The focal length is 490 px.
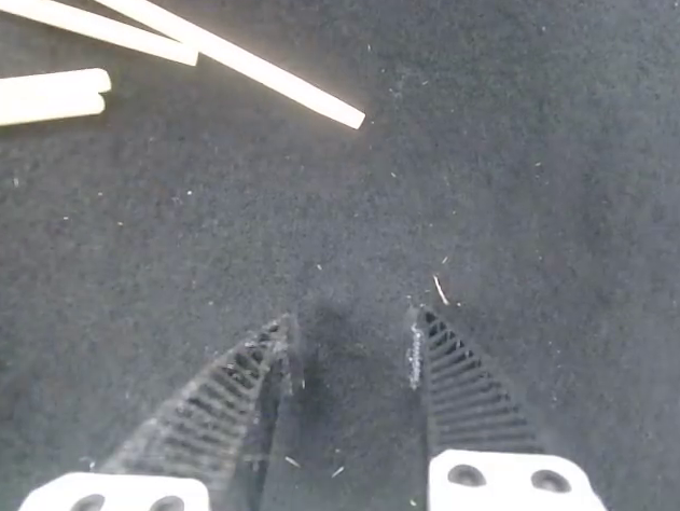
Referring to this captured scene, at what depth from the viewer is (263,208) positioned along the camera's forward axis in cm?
13.5

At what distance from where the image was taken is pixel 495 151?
149 mm

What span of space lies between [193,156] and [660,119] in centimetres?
14.7

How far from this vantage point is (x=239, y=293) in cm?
13.3

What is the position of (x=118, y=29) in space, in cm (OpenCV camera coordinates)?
(-6.0, -6.1, 13.1)

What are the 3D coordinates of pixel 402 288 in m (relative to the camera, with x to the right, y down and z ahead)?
(0.018, 0.009, 0.141)

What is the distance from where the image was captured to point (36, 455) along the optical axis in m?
0.122

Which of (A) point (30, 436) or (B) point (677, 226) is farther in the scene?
(B) point (677, 226)

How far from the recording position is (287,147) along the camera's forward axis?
13.8 centimetres

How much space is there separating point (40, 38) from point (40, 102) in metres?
0.018

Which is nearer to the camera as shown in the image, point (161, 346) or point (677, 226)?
point (161, 346)

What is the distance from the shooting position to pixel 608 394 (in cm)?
15.0

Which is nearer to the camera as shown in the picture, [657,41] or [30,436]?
[30,436]

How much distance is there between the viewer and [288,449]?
0.435ft

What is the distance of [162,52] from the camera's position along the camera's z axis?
13.3cm

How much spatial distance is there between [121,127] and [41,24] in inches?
1.35

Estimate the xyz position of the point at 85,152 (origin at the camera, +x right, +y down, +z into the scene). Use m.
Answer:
(-0.067, -0.027, 0.128)

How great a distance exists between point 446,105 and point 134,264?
0.328 ft

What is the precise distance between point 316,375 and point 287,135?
0.068 meters

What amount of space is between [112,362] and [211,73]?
0.082 m

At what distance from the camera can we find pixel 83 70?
0.128 metres
